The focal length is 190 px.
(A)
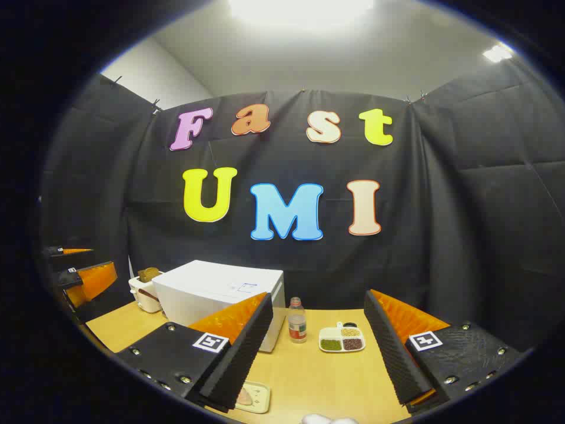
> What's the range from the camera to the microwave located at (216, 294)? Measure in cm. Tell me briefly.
About 46.4 cm.
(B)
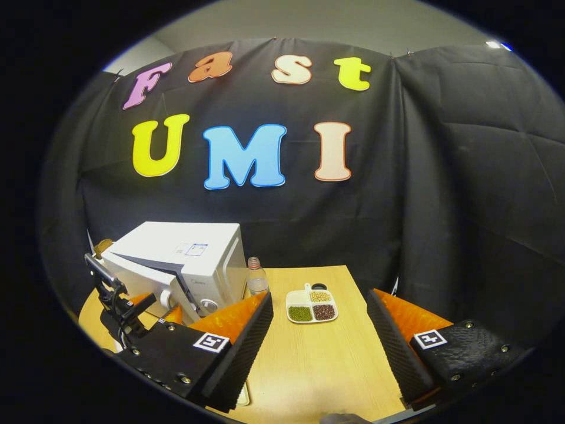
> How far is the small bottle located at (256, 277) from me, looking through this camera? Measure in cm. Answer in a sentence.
I'd estimate 46.4 cm.
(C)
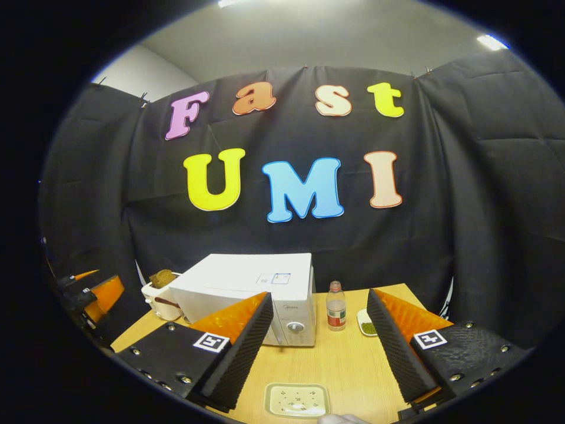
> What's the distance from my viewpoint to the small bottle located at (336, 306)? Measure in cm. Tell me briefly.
Maybe 45.6 cm.
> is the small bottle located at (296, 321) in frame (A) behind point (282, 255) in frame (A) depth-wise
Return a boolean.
False
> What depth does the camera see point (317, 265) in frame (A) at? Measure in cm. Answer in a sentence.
The camera is 85.4 cm from point (317, 265) in frame (A).
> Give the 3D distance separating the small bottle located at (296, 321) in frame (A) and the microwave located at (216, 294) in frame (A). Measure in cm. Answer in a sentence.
The distance is about 25.5 cm.
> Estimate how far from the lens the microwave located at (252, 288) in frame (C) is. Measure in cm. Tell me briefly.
About 43.1 cm from the camera.
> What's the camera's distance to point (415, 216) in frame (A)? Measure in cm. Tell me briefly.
Roughly 76.6 cm.
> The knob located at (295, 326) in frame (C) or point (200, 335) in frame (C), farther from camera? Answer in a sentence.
It's the knob located at (295, 326) in frame (C).
